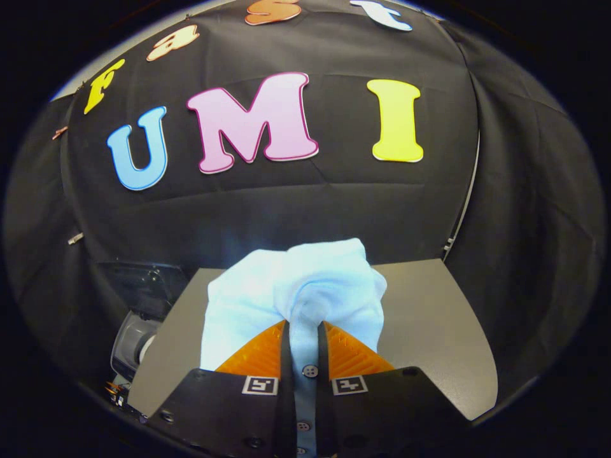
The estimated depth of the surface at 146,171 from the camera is 53.5 centimetres.
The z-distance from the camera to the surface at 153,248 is 68.6 centimetres.
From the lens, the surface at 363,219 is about 60.1 centimetres away.
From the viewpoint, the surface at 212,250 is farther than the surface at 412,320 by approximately 51.2 centimetres.
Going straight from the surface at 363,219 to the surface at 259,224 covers 31.3 centimetres.
